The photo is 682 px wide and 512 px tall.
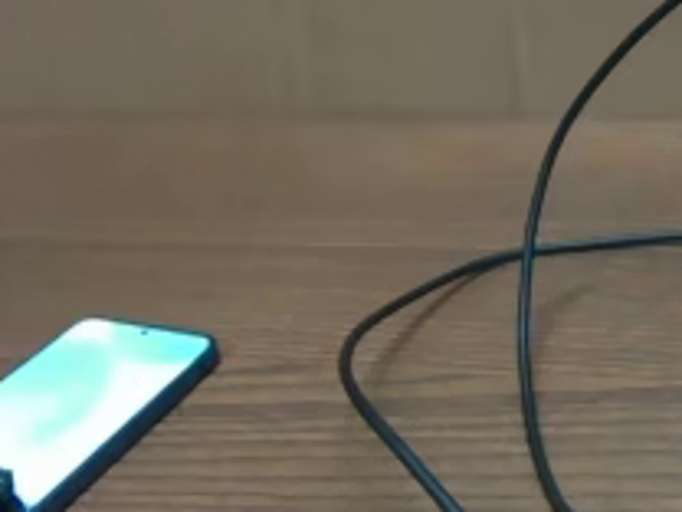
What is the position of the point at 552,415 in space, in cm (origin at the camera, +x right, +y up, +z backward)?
(7.9, -5.9, -39.6)

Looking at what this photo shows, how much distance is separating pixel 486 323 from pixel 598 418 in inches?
3.21

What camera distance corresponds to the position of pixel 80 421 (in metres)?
0.44

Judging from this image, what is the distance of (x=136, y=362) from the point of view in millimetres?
468

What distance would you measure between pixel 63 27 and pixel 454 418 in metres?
0.45

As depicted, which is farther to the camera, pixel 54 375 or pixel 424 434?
pixel 54 375

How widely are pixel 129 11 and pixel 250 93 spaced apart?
92 mm

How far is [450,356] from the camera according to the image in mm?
443

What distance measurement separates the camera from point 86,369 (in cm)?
47.1

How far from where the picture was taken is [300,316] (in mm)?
491

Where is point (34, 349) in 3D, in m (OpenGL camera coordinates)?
(-0.127, -0.039, -0.510)

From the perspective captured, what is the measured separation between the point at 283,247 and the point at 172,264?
54mm

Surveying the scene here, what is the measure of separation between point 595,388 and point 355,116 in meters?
0.33

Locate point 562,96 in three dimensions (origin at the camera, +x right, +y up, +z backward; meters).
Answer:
(0.133, 0.096, -0.629)

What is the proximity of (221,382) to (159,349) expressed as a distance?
1.22 inches

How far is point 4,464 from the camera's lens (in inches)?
16.84

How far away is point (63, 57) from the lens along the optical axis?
2.475 feet

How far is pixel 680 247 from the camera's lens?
0.48 meters

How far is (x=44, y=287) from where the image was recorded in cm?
56.1
